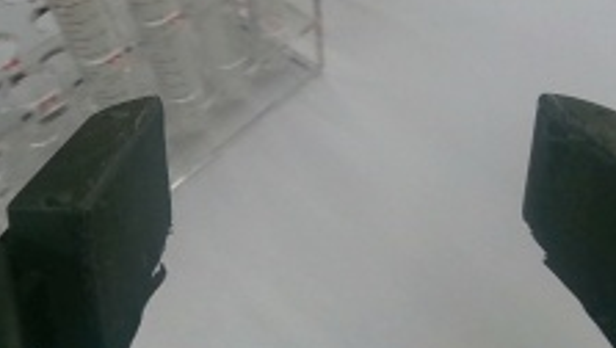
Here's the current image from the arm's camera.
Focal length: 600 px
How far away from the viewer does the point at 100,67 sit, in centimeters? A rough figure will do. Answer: approx. 19 centimeters
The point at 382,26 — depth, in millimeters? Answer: approx. 290 millimeters
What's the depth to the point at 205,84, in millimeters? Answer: approx. 233 millimeters
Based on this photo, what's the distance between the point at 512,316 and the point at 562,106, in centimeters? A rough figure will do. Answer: approx. 12 centimeters
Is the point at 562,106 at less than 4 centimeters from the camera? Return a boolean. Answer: false
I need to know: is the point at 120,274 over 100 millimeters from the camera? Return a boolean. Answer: false
